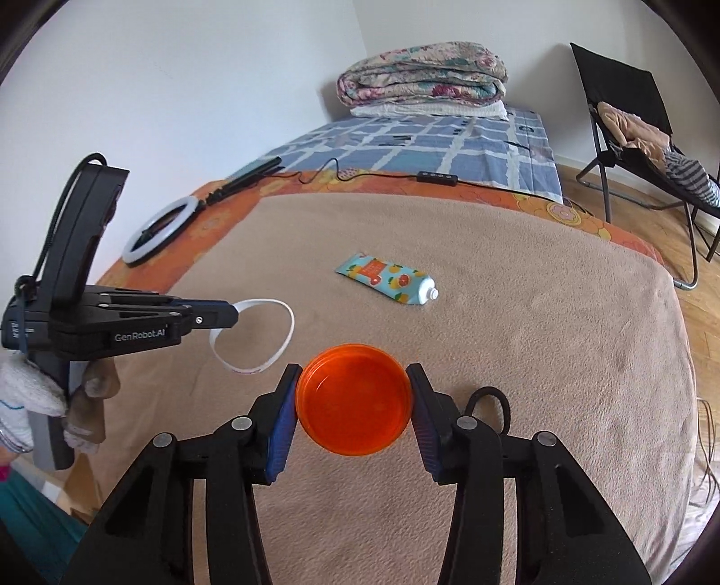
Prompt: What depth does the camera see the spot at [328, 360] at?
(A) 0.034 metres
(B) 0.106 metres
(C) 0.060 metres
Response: B

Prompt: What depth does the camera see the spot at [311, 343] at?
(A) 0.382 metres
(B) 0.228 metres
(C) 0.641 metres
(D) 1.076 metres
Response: B

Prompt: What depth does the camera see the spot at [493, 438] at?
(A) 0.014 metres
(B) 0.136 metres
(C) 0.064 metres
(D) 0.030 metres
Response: C

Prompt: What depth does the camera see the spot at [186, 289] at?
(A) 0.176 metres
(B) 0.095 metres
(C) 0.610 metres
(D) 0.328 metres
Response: D

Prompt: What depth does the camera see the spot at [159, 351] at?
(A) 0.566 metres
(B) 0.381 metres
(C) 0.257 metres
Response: C

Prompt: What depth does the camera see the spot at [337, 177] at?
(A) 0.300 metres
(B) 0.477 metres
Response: B

